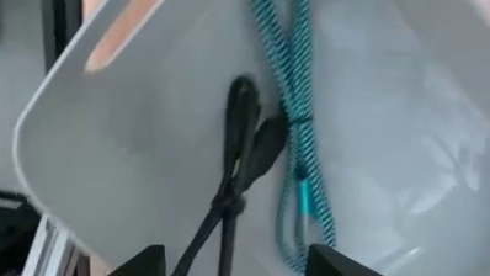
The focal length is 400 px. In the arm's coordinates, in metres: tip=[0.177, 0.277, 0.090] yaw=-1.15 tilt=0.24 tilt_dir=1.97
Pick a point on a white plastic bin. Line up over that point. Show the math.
White plastic bin: pixel (456, 157)
Going straight down, the gripper lands at: (261, 176)
Gap right in the image ≈ 0.083 m
Gap up in the image ≈ 0.010 m
Image right, in the arm's axes = (cos(yaw), sin(yaw)) = (cos(-1.15), sin(-1.15)) = (0.408, -0.913)
Image up, in the arm's axes = (-sin(yaw), cos(yaw)) = (0.913, 0.408)
Move = gap right * image right + gap up * image up = 0.083 * (0.408, -0.913) + 0.010 * (0.913, 0.408) = (0.043, -0.072) m
New position = tip + move = (0.177, 0.277) + (0.043, -0.072) = (0.220, 0.205) m
Length of the move = sqrt(0.043^2 + (-0.072)^2) = 0.084 m
Lined up to begin with (within 0.02 m)? 0.084 >= 0.02, so no
